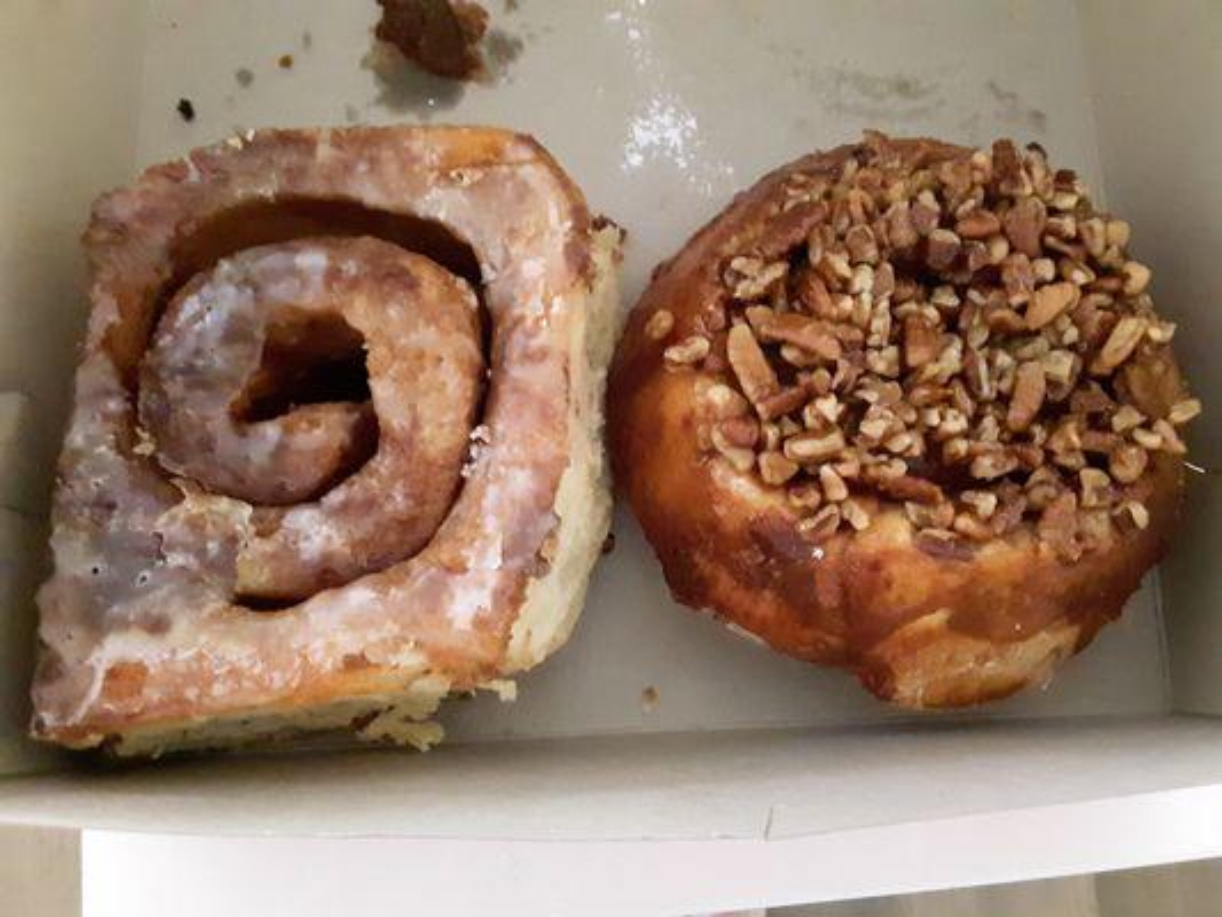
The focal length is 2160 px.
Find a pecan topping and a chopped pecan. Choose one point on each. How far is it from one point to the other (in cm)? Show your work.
Pecan topping: pixel (941, 354), depth ≈ 39.8 cm
Chopped pecan: pixel (750, 365), depth ≈ 39.6 cm
Gap across the image ≈ 3.5 cm
Depth gap = 39.8 − 39.6 = 0.2 cm
Total distance = √(gap across the image² + depth gap²) = √(3.5² + 0.2²) = 3.5 cm
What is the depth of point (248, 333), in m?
0.394
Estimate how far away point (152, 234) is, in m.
0.399
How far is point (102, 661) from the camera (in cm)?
37.9
